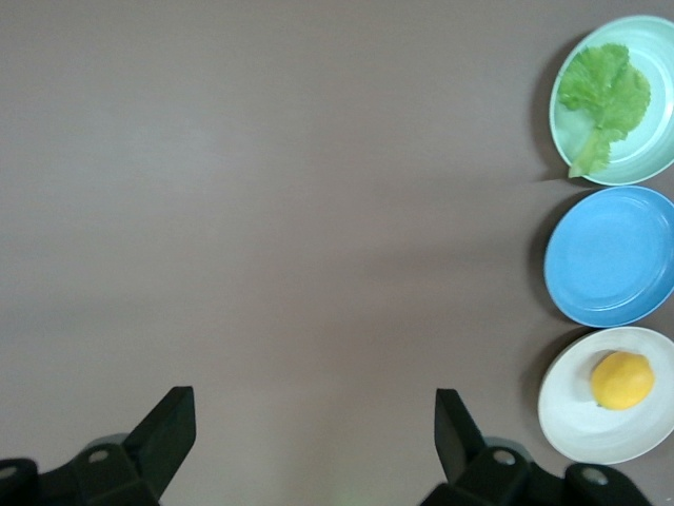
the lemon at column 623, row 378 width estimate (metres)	0.084
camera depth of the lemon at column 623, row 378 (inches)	22.2
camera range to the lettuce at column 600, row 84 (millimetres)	501
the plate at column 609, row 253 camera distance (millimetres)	564
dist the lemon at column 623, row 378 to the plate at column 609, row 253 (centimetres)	17.6
